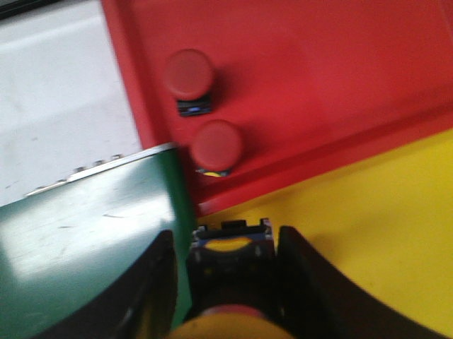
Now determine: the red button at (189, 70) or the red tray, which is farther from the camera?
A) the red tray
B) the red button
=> A
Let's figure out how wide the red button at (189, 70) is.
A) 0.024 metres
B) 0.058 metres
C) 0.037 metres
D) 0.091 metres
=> C
